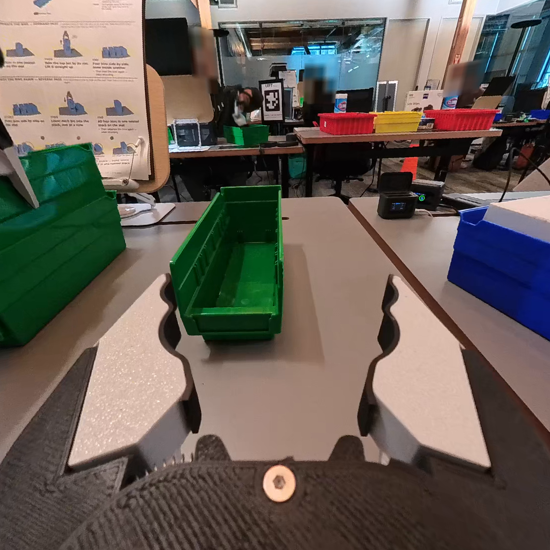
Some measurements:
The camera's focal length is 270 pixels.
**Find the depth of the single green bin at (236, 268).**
About 45 cm

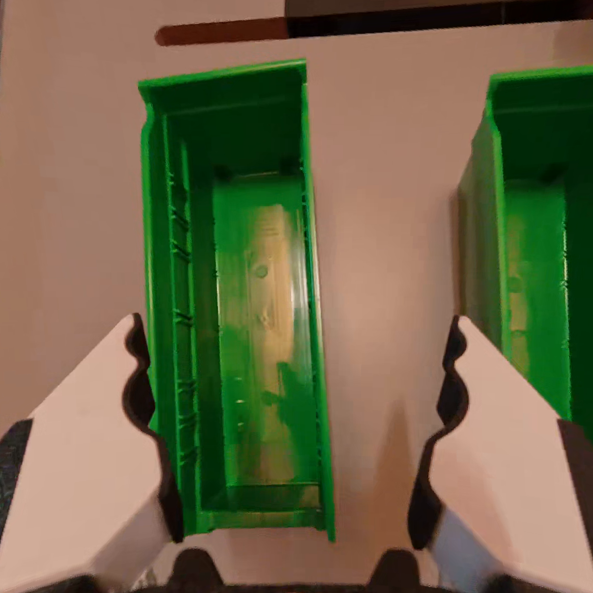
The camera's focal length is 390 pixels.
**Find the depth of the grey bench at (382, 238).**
About 33 cm

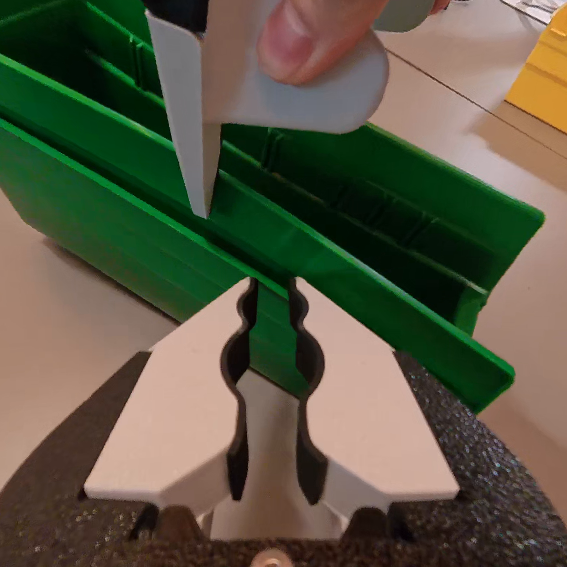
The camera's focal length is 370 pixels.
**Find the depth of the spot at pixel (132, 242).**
About 18 cm

